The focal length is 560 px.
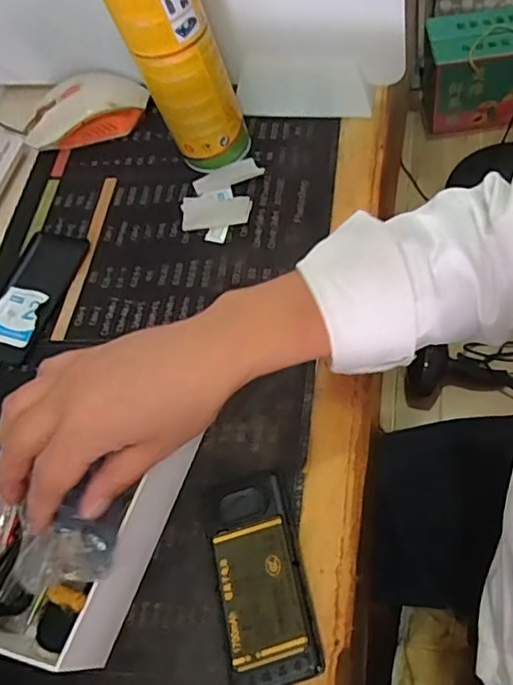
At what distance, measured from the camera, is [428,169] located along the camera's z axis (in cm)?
153.0

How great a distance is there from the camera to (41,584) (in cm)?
33.1

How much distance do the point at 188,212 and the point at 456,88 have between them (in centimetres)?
112.7

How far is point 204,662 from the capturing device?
1.131 ft

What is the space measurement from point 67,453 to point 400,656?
462 millimetres

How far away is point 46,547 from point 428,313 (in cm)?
25.9

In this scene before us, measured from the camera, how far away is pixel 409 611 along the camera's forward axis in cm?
59.6

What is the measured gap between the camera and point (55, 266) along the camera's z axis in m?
0.52

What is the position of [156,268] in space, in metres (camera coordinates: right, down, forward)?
(-0.075, -0.062, 0.498)

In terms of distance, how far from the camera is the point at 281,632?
12.87 inches

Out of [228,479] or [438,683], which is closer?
[228,479]

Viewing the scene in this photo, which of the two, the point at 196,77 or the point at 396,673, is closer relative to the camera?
the point at 196,77

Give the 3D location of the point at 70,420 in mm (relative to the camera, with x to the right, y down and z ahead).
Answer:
(-87, 39, 306)

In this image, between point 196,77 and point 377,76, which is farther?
point 377,76

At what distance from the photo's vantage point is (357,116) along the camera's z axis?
54.5 centimetres

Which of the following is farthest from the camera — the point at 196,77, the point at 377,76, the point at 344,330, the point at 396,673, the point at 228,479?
the point at 396,673

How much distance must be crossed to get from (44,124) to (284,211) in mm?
253

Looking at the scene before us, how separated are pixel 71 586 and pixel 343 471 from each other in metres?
0.17

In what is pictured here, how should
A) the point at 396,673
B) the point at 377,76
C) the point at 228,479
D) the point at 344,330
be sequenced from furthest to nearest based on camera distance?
1. the point at 396,673
2. the point at 377,76
3. the point at 228,479
4. the point at 344,330

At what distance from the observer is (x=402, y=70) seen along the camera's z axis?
1.672 feet

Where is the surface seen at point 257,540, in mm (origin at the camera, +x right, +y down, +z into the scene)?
(5, 124, 356)

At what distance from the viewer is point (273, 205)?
1.649ft

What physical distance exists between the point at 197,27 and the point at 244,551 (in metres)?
0.37
